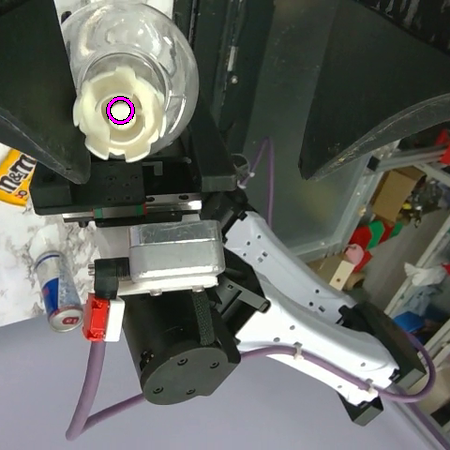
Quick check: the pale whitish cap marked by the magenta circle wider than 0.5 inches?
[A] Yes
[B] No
A
